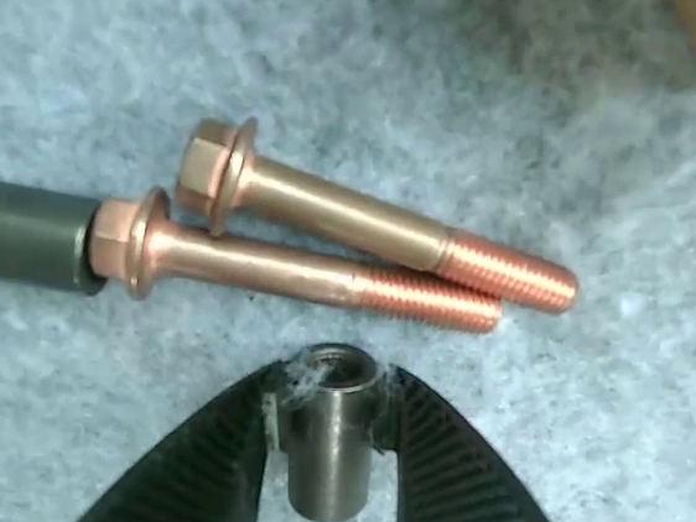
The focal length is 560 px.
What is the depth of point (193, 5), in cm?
9.1
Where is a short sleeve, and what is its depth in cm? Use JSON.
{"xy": [327, 443], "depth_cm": 10.7}
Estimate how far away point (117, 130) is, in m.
0.10
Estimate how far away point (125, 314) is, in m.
0.12
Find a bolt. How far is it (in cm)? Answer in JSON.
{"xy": [352, 222], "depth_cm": 9.6}
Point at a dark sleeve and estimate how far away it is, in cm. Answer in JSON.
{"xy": [5, 233], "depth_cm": 9.3}
